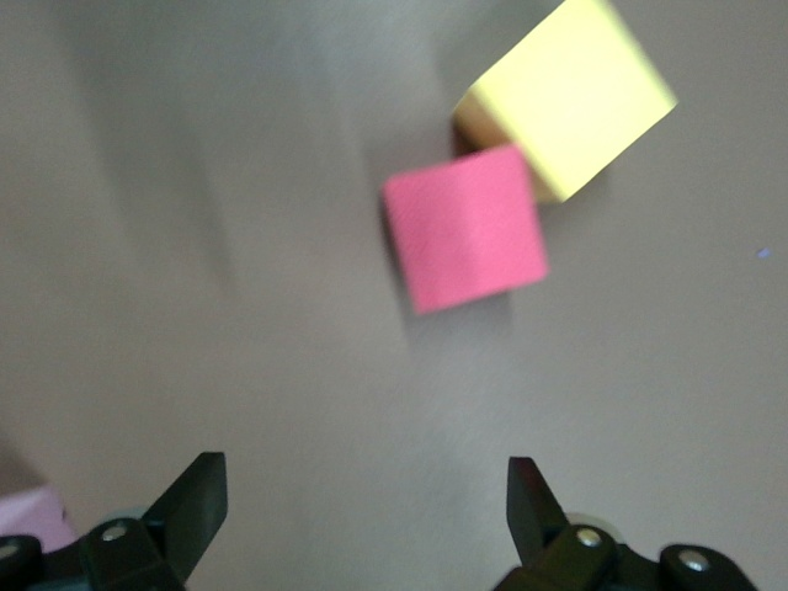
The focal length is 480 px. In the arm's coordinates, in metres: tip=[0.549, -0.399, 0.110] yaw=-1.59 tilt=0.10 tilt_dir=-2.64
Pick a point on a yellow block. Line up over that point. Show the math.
Yellow block: pixel (575, 92)
Where the gripper would land: (369, 372)
Offset right in the image ≈ 0.090 m
Offset up in the image ≈ 0.139 m
Image right, in the arm's axes = (cos(yaw), sin(yaw)) = (cos(-1.59), sin(-1.59)) = (-0.019, -1.000)
Image up, in the arm's axes = (-sin(yaw), cos(yaw)) = (1.000, -0.019)
Move = offset right × image right + offset up × image up = 0.090 × (-0.019, -1.000) + 0.139 × (1.000, -0.019) = (0.137, -0.093) m
Target = tip + move = (0.549, -0.399) + (0.137, -0.093) = (0.686, -0.492) m
Distance to move = √(0.137² + (-0.093)²) = 0.166 m
Lined up to begin with (within 0.02 m)? 0.166 ≥ 0.02, so no
